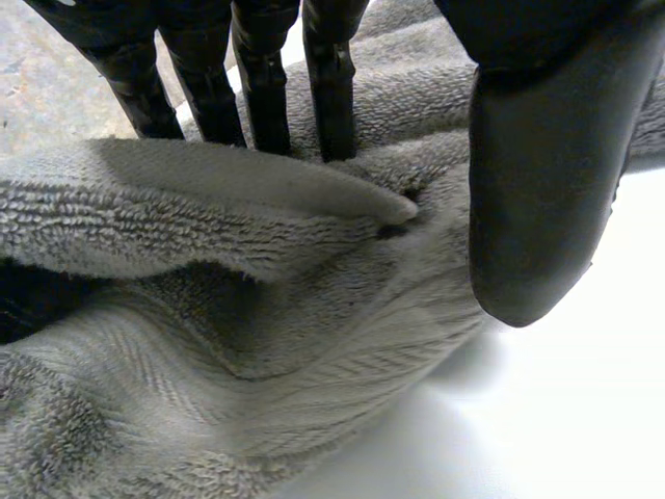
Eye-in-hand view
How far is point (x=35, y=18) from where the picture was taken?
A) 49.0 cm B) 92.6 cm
A)

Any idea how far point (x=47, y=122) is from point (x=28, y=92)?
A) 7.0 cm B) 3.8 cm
B)

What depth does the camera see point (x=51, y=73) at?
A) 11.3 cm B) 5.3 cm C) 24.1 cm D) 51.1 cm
D)

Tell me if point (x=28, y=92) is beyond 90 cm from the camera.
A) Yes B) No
B)

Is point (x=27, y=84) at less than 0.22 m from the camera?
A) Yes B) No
B)

